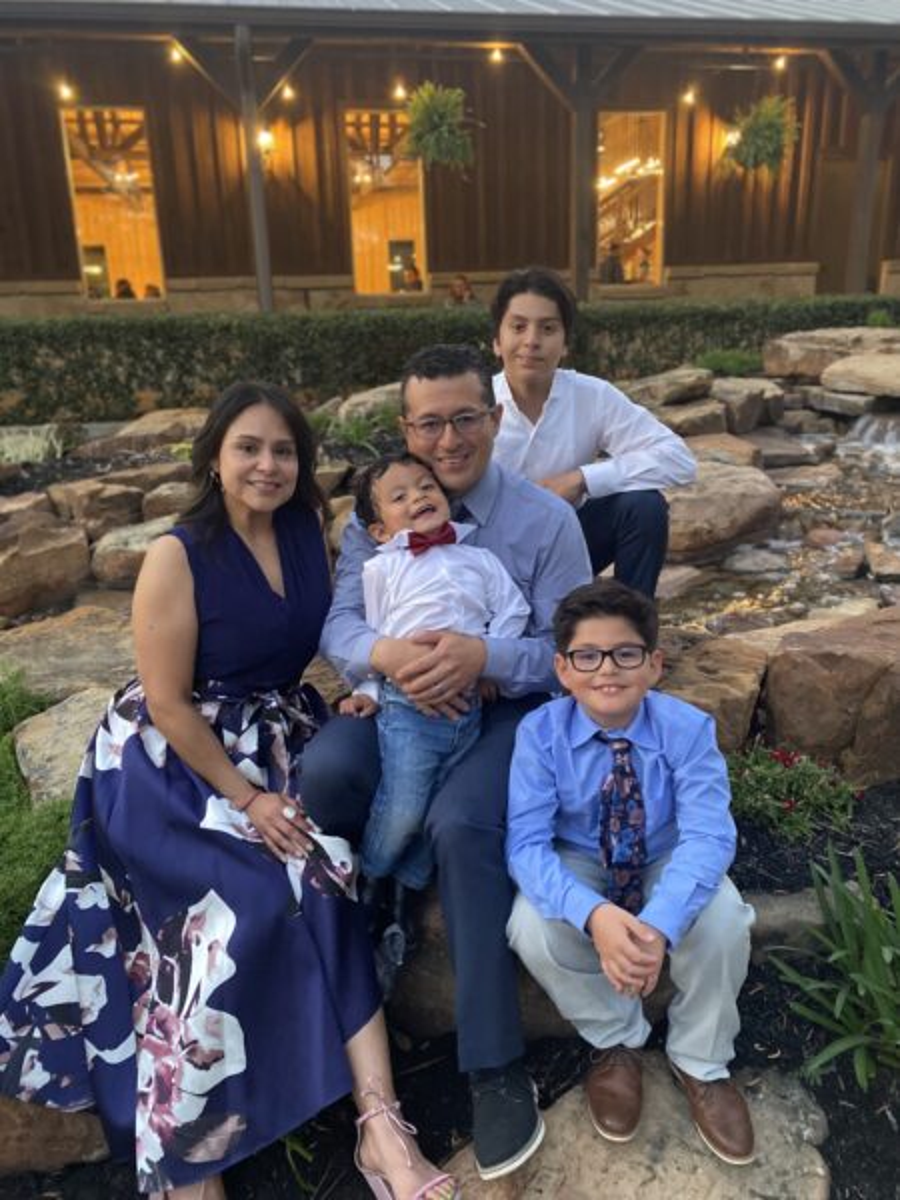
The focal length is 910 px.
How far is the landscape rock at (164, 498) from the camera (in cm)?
581.2
